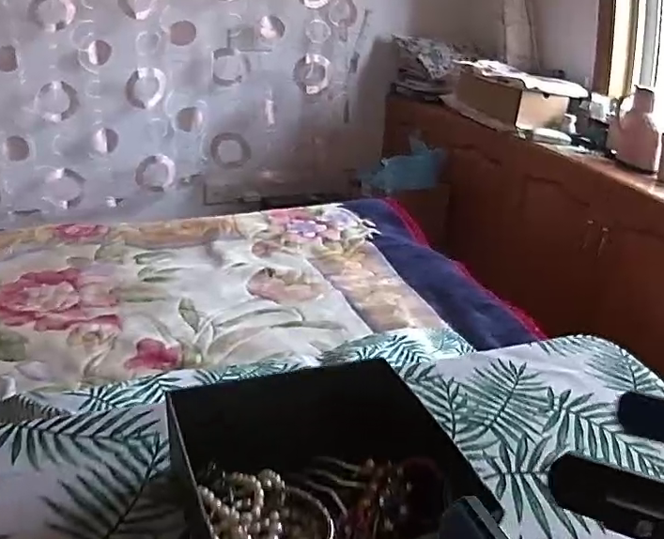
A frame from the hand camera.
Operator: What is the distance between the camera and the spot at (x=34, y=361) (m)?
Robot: 0.819
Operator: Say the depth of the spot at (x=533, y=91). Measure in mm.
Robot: 1713
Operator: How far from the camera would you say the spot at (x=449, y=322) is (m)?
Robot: 1.099
